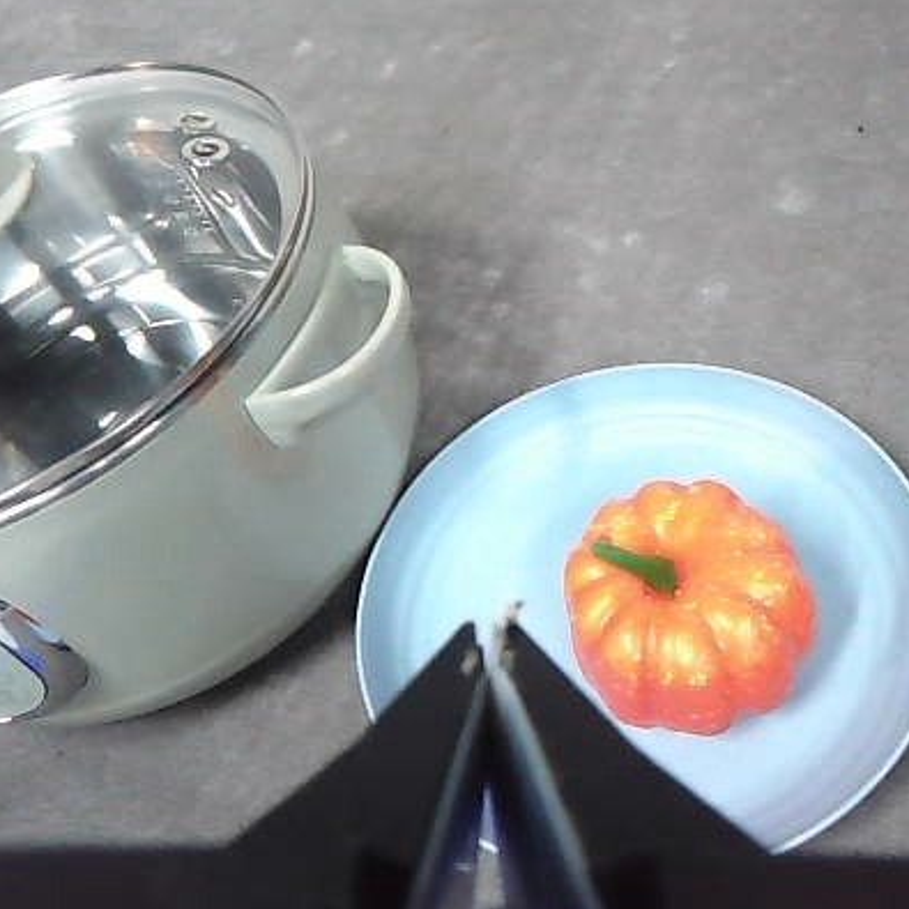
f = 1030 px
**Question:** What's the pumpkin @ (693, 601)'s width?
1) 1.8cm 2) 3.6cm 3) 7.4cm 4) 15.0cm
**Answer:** 3)

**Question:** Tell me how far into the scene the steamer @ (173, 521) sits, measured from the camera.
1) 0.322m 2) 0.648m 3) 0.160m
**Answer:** 1)

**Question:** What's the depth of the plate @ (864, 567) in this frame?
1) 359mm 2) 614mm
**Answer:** 1)

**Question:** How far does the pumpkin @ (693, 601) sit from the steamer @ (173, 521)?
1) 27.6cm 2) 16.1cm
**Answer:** 2)

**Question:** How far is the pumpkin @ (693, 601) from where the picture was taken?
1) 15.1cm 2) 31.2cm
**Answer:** 2)

